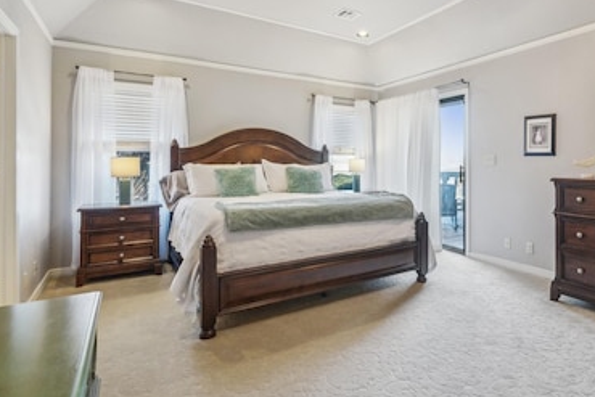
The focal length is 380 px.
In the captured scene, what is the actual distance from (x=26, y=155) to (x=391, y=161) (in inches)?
165

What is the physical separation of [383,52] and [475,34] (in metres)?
1.56

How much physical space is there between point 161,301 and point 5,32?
2.34m

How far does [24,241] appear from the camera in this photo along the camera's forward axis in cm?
360

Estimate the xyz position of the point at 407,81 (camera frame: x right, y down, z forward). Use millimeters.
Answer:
(1696, -1795, 5451)

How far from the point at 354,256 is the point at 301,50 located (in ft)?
10.2

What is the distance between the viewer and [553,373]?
2094 mm

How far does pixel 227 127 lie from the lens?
547 centimetres

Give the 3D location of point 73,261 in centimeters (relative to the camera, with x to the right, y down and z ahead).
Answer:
(-231, 62, 488)

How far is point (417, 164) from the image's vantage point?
17.0 feet

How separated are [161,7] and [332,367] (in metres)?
3.87

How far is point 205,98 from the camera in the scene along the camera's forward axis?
530 centimetres

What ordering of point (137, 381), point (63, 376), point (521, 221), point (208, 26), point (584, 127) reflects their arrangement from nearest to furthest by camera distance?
point (63, 376)
point (137, 381)
point (584, 127)
point (521, 221)
point (208, 26)

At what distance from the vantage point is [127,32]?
4.62m

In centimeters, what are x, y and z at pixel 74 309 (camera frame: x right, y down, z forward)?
(-93, 46, 202)

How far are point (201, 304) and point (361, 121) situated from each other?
4.08 metres

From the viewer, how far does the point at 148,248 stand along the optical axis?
4.61 m

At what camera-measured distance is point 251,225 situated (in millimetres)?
3013

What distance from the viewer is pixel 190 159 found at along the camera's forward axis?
5.16m

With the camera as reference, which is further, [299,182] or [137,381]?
[299,182]

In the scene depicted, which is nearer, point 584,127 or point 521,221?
point 584,127

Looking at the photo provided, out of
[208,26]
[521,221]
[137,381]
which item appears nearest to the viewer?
[137,381]
